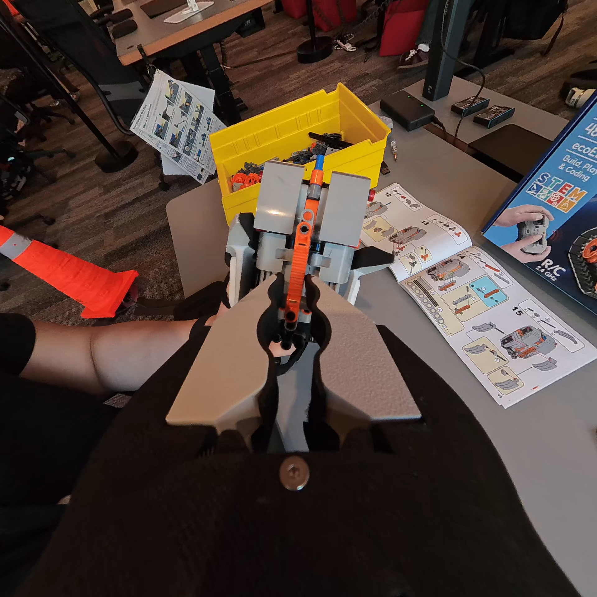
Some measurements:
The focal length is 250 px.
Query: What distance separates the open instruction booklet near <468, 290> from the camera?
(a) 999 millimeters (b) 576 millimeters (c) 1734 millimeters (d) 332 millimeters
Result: (d) 332 millimeters
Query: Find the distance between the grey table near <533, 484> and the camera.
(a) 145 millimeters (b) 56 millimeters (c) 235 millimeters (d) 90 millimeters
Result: (c) 235 millimeters
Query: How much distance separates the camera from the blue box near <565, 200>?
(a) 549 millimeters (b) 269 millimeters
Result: (b) 269 millimeters
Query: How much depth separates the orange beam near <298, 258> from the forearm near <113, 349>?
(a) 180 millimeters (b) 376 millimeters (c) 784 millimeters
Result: (a) 180 millimeters
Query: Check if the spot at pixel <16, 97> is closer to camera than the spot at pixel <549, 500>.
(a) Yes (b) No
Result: (b) No
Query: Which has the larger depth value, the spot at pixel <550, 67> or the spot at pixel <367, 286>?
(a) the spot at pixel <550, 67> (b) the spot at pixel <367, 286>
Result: (a) the spot at pixel <550, 67>
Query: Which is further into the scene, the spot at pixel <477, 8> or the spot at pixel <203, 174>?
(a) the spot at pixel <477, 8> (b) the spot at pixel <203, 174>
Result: (a) the spot at pixel <477, 8>
